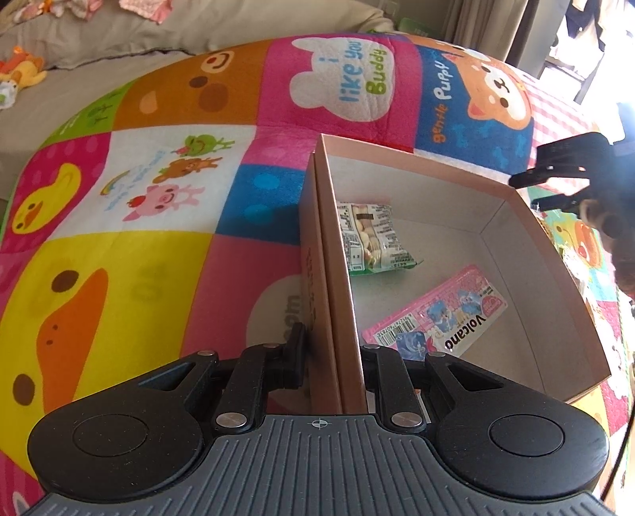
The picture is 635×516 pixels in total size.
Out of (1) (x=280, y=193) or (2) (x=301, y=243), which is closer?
(2) (x=301, y=243)

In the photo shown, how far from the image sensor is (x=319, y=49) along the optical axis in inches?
12.07

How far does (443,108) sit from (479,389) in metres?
0.368

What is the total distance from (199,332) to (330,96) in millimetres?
300

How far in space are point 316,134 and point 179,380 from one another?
0.314 metres

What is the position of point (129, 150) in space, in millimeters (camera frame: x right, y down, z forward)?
(-234, -136, 294)

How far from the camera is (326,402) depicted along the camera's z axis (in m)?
0.106

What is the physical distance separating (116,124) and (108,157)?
47 millimetres

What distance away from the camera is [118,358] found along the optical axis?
131 millimetres

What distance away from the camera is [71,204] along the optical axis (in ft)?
0.817

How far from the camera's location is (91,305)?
0.485ft

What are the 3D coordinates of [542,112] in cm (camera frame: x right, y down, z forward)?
(36.2, -24.1, 33.5)

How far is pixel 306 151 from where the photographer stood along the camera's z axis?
295 millimetres

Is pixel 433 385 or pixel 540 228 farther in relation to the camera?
pixel 540 228

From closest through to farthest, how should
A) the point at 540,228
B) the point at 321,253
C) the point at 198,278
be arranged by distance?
the point at 321,253, the point at 198,278, the point at 540,228

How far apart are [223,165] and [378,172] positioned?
145mm

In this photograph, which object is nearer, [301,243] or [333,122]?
[301,243]

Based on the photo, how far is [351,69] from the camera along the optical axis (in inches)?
12.16

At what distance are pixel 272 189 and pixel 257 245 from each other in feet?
0.210

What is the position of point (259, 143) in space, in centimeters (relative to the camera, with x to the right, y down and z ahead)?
(-6.5, -12.7, 30.0)

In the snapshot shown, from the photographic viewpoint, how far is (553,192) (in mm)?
375

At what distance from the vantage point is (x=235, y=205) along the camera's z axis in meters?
0.224

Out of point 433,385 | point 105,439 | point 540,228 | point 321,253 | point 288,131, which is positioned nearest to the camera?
point 105,439
